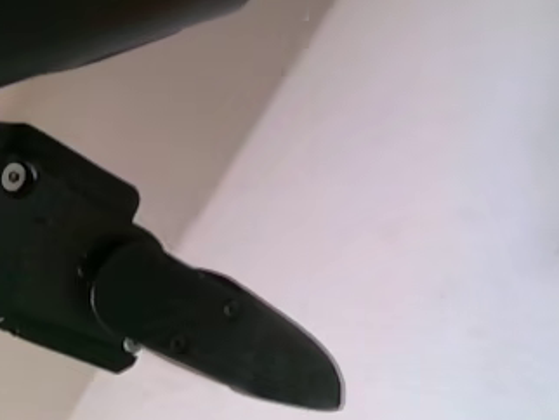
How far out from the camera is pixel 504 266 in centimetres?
22.0

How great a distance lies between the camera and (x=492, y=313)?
0.213 meters

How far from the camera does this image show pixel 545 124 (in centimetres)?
24.4

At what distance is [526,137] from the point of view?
24.7 centimetres

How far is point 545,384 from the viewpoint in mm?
187

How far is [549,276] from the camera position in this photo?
20.5 cm

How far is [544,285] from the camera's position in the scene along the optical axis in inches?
8.04

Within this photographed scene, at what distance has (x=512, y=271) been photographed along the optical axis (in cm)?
21.6
